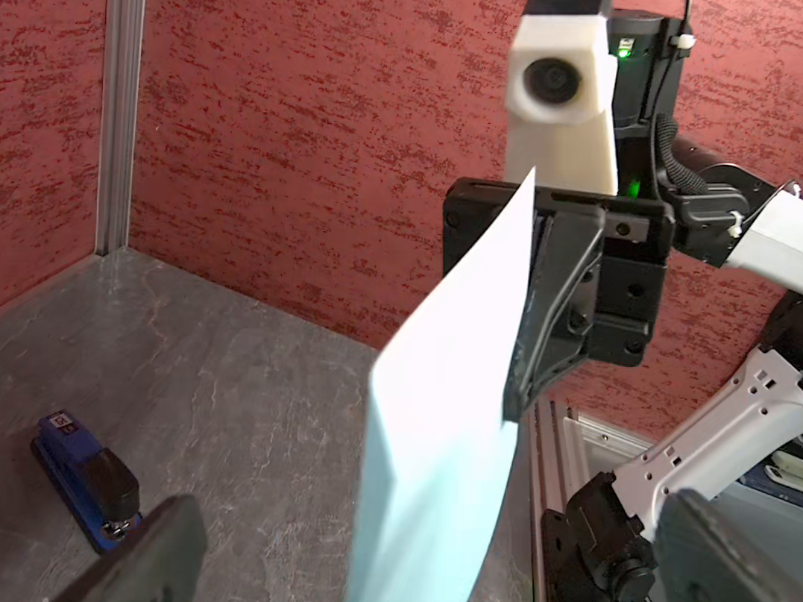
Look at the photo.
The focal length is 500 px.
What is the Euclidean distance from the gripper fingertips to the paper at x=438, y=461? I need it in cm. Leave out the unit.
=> 1.0
